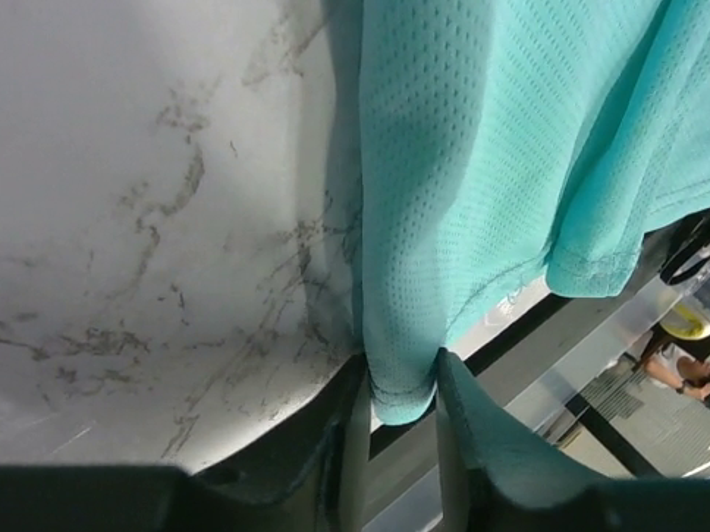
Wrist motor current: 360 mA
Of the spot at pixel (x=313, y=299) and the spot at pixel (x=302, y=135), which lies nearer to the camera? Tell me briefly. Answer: Going with the spot at pixel (x=302, y=135).
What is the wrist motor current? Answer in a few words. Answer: 360 mA
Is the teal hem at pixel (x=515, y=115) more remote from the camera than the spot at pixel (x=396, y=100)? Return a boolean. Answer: true
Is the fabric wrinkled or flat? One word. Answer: Wrinkled
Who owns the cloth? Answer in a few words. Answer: Can't tell from the photo.
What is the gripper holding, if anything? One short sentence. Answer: It is gripping the edge of a teal mesh cloth.
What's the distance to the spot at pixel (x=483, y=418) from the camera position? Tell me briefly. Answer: Around 97 millimeters.
